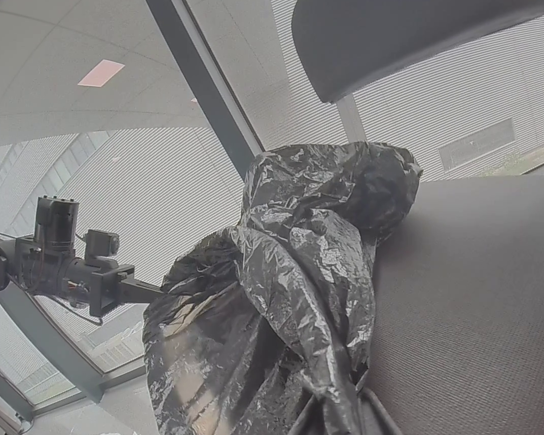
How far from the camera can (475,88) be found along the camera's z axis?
0.718 m

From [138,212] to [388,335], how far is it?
1047 millimetres

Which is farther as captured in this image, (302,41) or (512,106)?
(512,106)

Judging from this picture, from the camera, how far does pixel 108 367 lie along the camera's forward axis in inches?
49.48

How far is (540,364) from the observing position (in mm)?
63

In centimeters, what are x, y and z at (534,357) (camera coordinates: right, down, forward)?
(11.3, 6.0, 6.7)

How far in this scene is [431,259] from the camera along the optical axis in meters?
0.169

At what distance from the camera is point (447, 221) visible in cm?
20.1

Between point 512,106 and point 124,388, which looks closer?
point 512,106

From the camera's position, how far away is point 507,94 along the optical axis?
27.45 inches

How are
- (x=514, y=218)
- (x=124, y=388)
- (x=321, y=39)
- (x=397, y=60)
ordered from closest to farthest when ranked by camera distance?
(x=514, y=218)
(x=397, y=60)
(x=321, y=39)
(x=124, y=388)

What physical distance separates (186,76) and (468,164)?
3.196 ft

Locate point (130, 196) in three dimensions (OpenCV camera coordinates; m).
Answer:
(-0.540, -0.088, 0.983)

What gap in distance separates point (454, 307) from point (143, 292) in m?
0.313

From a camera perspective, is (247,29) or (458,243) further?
(247,29)

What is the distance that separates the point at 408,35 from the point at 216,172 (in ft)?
2.498

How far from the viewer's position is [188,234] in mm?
1007

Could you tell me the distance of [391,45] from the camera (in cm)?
26.3

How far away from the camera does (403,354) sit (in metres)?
0.115

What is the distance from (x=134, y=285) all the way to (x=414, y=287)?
29.6 cm

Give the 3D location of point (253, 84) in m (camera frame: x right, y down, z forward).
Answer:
(-0.071, -0.416, 0.810)

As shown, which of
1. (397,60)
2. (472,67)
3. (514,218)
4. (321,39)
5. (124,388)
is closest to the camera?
(514,218)

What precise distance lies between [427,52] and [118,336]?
1.525 metres
